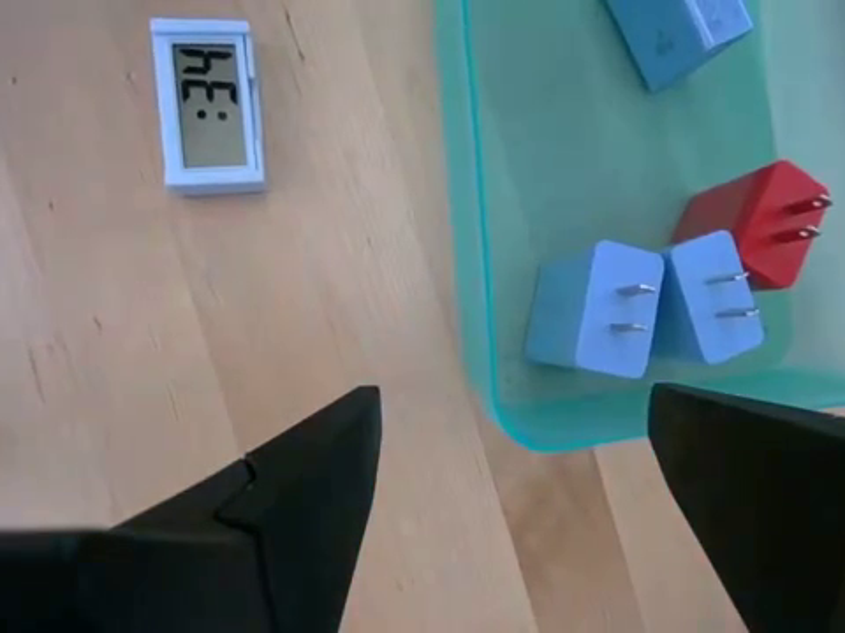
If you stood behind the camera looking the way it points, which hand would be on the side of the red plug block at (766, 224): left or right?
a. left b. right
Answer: b
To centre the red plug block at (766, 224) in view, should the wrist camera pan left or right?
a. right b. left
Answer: a
